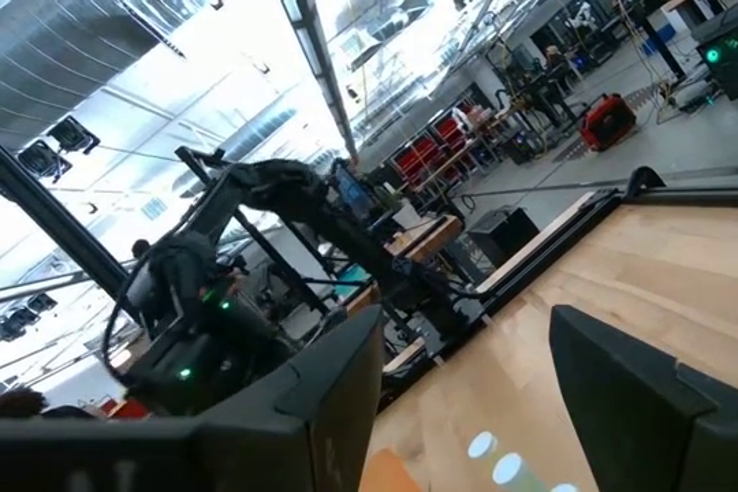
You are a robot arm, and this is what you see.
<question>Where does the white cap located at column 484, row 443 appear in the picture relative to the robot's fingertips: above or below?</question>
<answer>The white cap located at column 484, row 443 appears below the robot's fingertips in the picture.</answer>
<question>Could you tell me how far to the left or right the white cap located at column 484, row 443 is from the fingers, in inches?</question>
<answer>From here, 1.3 in to the right.</answer>
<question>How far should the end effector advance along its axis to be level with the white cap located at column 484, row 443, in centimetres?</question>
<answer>20.1 cm.</answer>
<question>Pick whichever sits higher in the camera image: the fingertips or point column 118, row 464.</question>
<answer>In the camera image, the fingertips appear higher than point column 118, row 464.</answer>
